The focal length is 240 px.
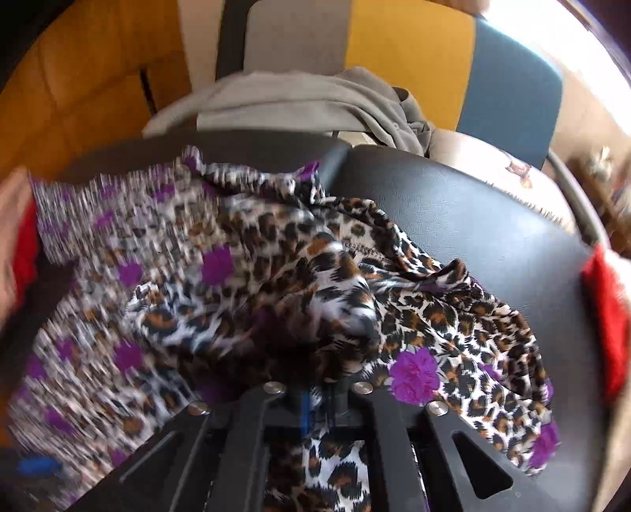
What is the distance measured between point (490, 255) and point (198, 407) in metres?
0.321

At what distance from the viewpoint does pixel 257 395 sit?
76 mm

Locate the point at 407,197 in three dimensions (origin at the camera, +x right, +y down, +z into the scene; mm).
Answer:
(122, -95, 290)

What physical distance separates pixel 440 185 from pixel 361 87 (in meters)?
0.484

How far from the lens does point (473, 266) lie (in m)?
0.236

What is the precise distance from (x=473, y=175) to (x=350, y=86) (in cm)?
42.9

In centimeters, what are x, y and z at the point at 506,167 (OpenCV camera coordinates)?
(57.5, -30.9, 50.7)

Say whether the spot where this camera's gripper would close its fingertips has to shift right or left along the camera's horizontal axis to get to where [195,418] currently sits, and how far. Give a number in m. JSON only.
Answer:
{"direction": "left", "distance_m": 0.040}

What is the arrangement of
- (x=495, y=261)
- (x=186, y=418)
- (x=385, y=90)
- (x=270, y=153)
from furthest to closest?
(x=385, y=90), (x=270, y=153), (x=495, y=261), (x=186, y=418)

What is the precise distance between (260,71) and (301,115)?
36.9 centimetres

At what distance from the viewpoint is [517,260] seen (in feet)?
0.789

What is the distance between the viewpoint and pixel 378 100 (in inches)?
22.17

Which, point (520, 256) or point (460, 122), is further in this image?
point (460, 122)

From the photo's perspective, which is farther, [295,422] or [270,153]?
[270,153]

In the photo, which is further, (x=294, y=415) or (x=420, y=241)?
(x=420, y=241)

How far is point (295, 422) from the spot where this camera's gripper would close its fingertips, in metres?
0.063

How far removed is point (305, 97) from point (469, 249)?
0.553m

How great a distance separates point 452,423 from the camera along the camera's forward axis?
57mm

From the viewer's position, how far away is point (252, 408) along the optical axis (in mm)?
69

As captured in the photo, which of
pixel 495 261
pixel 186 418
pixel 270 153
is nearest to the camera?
pixel 186 418

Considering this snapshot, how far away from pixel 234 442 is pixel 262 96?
2.347 feet

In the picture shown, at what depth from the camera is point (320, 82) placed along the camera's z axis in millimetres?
567

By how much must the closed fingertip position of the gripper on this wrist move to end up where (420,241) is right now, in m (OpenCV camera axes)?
(0.118, -0.069, 0.123)

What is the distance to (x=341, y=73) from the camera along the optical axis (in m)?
0.566

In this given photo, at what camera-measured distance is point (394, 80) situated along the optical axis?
57.9cm

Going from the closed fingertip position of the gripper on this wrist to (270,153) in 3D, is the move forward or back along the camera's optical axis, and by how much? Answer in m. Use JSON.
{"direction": "forward", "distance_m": 0.212}

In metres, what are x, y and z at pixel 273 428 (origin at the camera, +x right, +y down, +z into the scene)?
(-0.013, 0.051, 0.066)
